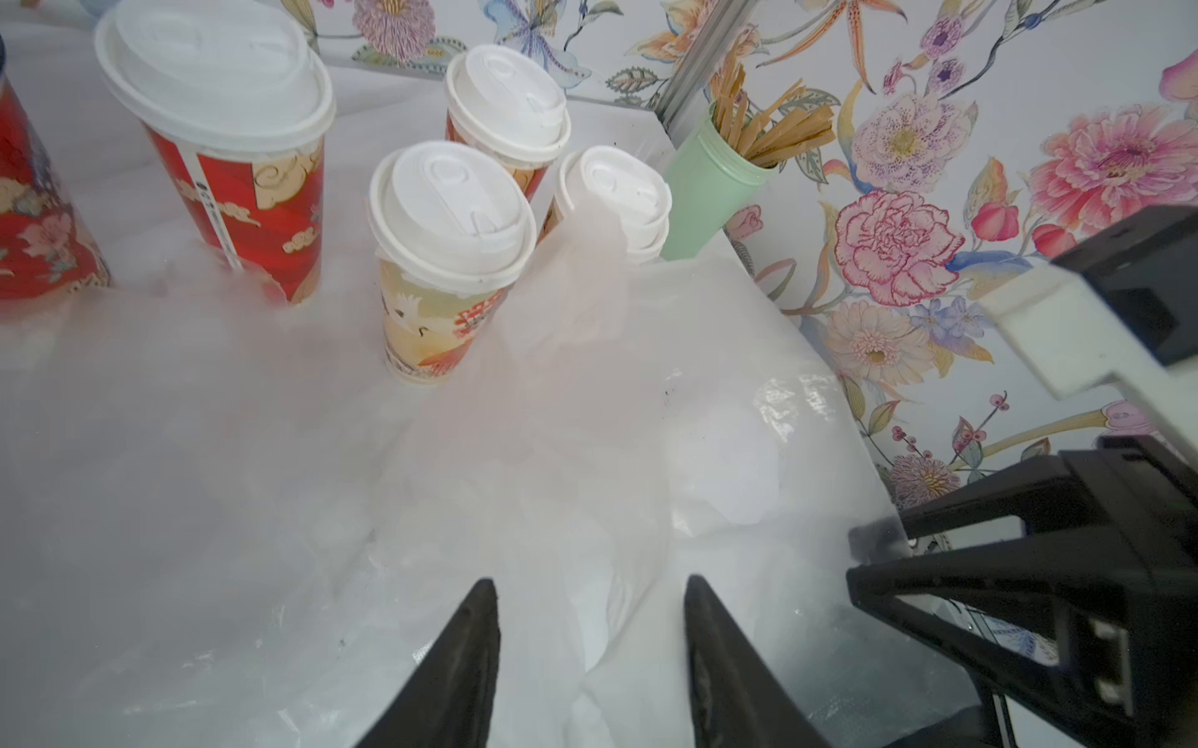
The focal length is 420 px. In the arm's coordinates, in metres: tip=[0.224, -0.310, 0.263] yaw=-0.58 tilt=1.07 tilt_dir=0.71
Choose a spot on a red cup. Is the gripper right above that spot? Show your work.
Red cup: pixel (239, 195)
Going straight down, the gripper lands at: (427, 620)
Error right in the picture ≈ -0.149 m
Error up in the picture ≈ 0.181 m
Picture right, in the arm's axes = (cos(yaw), sin(yaw)) = (cos(-0.58), sin(-0.58)) = (0.836, -0.548)
Picture up, in the arm's axes = (-sin(yaw), cos(yaw)) = (0.548, 0.836)
Move = error right × picture right + error up × picture up = -0.149 × (0.836, -0.548) + 0.181 × (0.548, 0.836) = (-0.025, 0.233) m
Target = tip + move = (0.224, -0.310) + (-0.025, 0.233) = (0.199, -0.077) m
Distance to move = √((-0.025)² + 0.233²) = 0.234 m
Lined up (within 0.02 m)? 0.234 ≥ 0.02, so no
